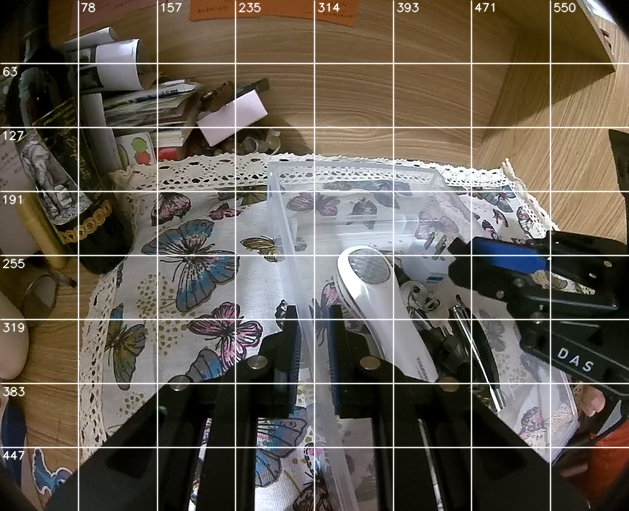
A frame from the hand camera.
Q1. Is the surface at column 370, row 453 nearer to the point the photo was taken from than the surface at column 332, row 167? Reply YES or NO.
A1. YES

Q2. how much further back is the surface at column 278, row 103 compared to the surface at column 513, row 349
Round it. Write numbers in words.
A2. five inches

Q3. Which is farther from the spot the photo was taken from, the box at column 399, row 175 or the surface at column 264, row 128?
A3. the surface at column 264, row 128

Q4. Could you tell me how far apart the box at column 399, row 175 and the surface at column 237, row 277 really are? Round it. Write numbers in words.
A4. six inches

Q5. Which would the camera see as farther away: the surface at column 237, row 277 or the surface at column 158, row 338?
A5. the surface at column 237, row 277

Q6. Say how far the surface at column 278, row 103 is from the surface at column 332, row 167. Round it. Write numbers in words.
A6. seven inches

